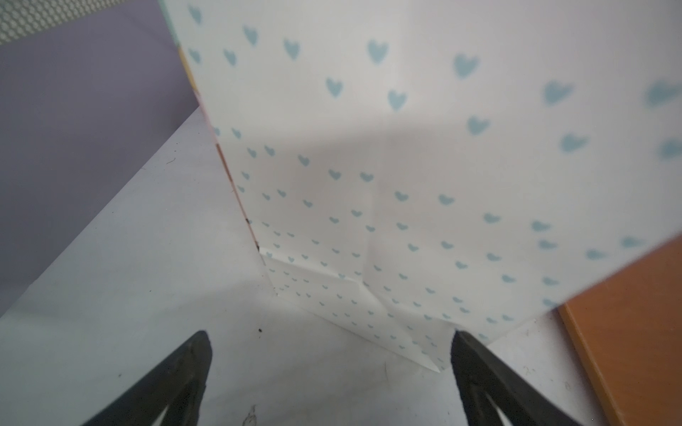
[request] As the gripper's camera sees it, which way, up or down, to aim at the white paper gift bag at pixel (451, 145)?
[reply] up
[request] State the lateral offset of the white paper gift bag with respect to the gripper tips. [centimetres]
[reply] right by 2.6
